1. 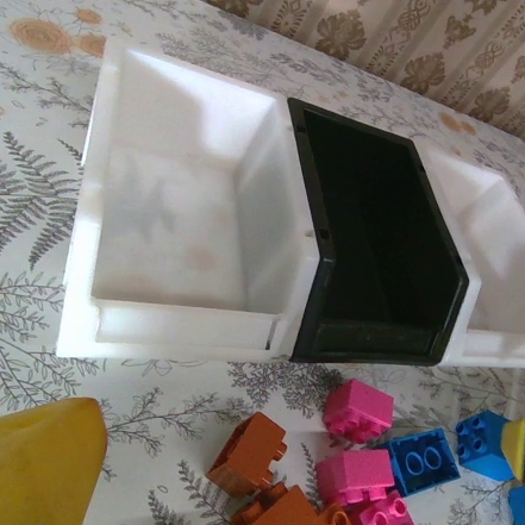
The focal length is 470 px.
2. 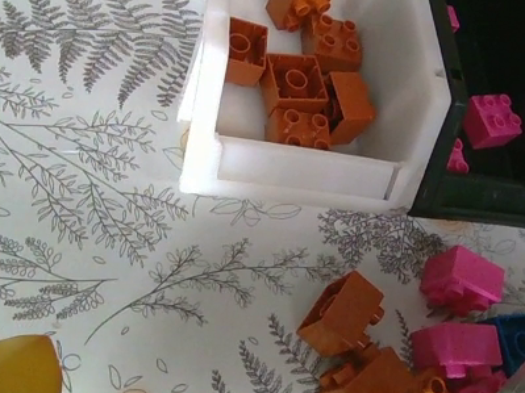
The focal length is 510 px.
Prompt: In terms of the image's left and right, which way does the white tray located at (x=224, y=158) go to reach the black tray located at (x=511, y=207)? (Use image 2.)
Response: right

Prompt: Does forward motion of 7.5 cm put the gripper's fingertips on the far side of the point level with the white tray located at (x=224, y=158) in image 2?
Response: no

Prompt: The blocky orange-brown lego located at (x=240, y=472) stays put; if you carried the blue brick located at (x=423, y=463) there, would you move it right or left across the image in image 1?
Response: left

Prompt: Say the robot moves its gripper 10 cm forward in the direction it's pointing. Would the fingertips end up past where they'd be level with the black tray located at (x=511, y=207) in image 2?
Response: no

